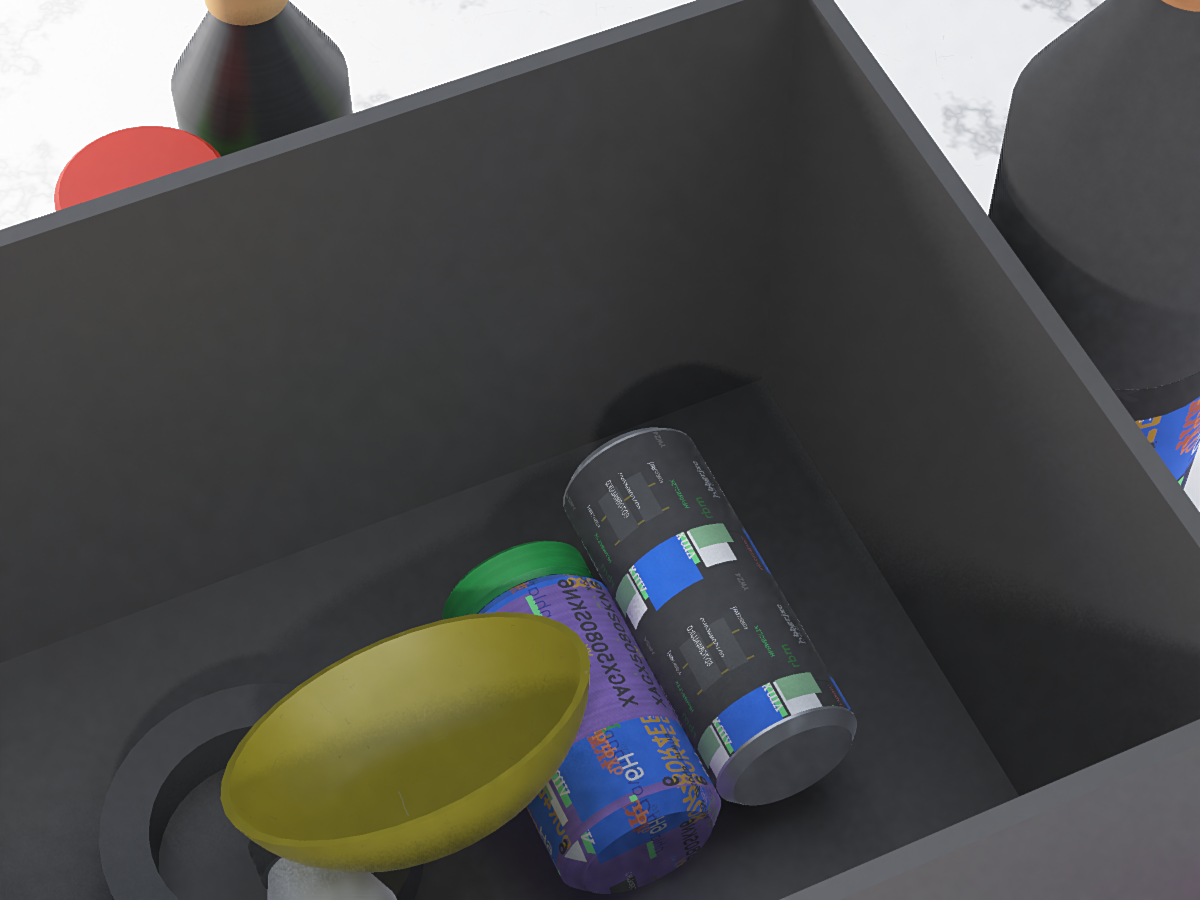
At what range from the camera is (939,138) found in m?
1.079

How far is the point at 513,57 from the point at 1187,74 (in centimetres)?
43.8

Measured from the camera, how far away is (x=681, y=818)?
33.03 inches

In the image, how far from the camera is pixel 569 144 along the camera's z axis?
0.837 meters

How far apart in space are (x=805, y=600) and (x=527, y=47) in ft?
1.005

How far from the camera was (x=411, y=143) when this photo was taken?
2.632ft

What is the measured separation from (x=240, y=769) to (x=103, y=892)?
9.1 centimetres

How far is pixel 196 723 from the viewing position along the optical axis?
0.884 m

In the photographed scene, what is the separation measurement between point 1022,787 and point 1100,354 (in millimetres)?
176

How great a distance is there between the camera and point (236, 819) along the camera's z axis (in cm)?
78.6

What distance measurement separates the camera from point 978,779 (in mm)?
899

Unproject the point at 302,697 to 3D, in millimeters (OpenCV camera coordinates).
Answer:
(-100, 83, 849)

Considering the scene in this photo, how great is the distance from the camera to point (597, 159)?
849 millimetres

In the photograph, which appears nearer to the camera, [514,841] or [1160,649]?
[1160,649]

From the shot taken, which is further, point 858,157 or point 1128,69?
point 858,157

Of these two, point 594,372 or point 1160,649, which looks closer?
point 1160,649

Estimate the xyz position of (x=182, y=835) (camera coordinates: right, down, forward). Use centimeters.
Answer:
(-14.6, 13.5, 88.5)
